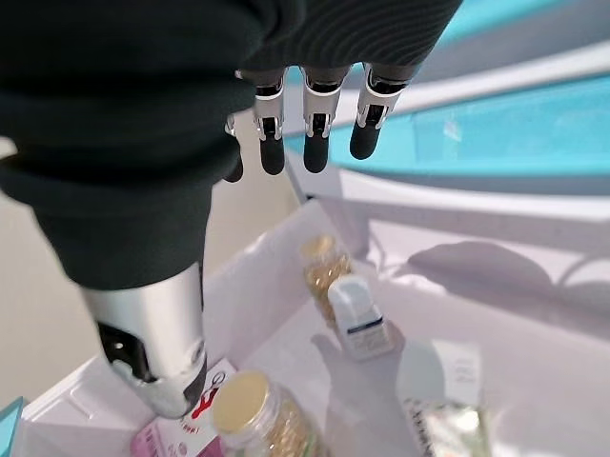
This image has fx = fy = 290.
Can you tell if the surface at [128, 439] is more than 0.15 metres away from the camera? Yes.
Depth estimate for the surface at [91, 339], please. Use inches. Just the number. 19.3
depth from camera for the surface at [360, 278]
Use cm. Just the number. 26.3
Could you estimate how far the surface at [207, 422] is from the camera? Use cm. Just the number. 24.1
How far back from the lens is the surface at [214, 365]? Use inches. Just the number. 11.4
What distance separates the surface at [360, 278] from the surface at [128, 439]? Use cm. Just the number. 25.3
